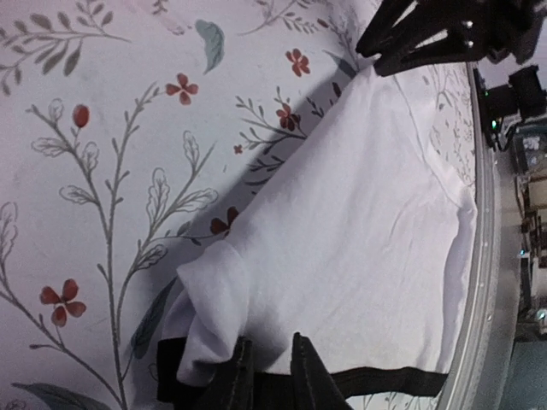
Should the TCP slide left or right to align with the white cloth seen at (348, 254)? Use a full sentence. To center on the white cloth seen at (348, 254), the arm must translate right.
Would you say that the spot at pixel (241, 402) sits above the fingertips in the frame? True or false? False.
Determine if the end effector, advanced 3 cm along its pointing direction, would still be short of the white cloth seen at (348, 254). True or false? True
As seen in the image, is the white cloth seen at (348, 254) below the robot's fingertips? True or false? False.
